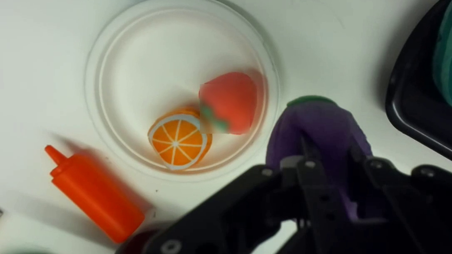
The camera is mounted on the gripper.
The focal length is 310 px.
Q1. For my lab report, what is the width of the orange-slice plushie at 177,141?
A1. I'd say 4.2 centimetres.

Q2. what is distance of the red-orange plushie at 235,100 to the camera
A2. The camera is 26.2 centimetres from the red-orange plushie at 235,100.

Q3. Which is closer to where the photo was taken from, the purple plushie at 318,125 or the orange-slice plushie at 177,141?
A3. the purple plushie

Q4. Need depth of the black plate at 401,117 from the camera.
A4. About 29.1 centimetres.

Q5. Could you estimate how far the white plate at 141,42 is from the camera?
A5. The camera is 28.6 centimetres from the white plate at 141,42.

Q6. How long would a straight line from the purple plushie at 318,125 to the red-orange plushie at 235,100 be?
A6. It's about 11.8 centimetres.

